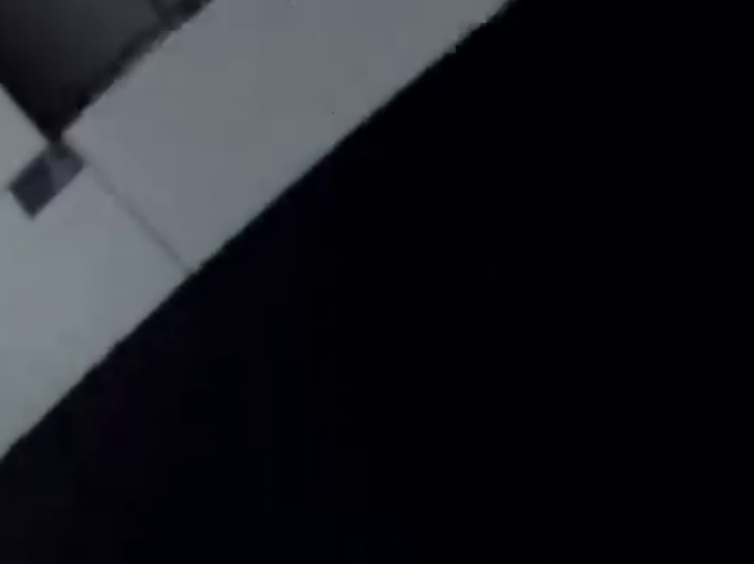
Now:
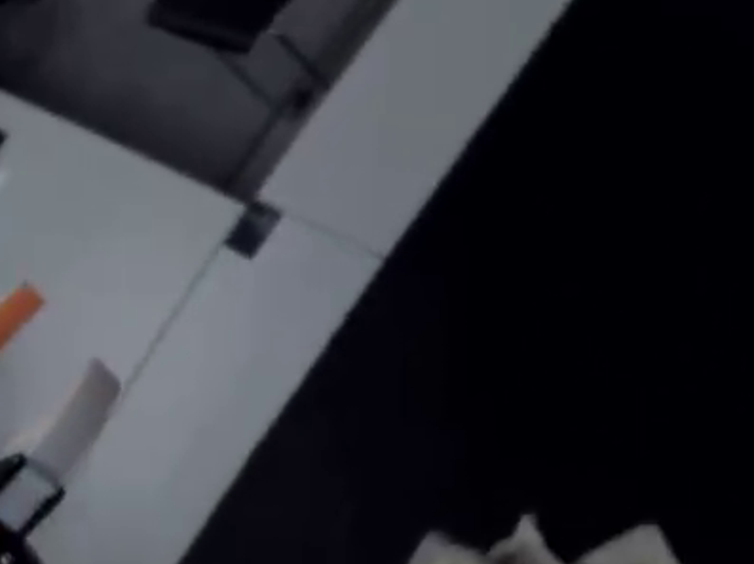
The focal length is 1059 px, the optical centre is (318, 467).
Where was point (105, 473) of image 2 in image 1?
out of view
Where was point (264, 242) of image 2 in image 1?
[54, 198]
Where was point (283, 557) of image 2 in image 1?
out of view
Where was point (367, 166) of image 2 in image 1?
[208, 135]
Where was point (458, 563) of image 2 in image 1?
out of view
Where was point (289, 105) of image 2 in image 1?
[178, 13]
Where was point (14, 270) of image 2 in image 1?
out of view
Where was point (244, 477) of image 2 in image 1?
out of view
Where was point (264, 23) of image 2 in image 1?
out of view
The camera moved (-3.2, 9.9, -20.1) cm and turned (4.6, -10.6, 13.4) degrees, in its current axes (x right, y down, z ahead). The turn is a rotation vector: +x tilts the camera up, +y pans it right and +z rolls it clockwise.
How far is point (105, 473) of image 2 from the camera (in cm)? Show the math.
Match in image 1: out of view, so can't triangulate
Estimated depth ~ 87.1 cm
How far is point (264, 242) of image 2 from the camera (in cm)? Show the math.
Match in image 1: (54, 198)
Lens distortion: too large to triangulate
Estimated depth ~ 84.5 cm
